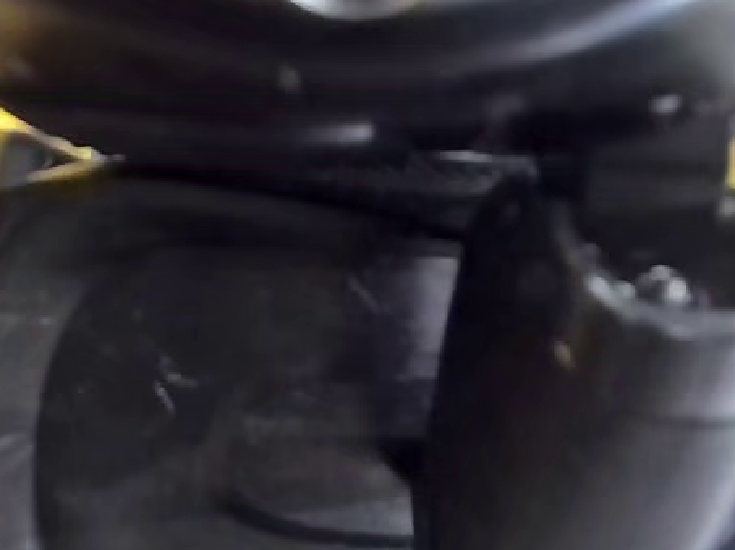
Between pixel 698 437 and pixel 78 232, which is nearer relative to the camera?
pixel 698 437

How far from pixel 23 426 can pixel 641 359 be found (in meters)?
0.09

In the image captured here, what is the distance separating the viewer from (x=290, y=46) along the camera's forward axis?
5.0cm

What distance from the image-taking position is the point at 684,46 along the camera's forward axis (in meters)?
0.05

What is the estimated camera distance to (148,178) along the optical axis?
2.78 inches

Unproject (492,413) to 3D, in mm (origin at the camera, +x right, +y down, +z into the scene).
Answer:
(16, 18, 63)

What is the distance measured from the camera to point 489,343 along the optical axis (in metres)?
0.06

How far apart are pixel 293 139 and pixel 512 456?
0.157ft

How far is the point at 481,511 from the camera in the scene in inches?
2.58

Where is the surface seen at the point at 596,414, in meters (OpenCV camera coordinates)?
(0.024, 0.015, 0.050)

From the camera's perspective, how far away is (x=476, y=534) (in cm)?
6.7

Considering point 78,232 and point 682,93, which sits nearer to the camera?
point 682,93

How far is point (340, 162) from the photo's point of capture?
0.07 m

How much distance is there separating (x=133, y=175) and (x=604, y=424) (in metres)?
0.07

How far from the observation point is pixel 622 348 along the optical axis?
0.153 feet

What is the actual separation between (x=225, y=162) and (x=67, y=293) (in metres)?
0.04

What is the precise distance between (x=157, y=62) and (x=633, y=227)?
0.06 metres

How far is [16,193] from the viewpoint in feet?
0.24

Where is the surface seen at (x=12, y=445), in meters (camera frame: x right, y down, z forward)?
(-0.059, 0.029, 0.079)
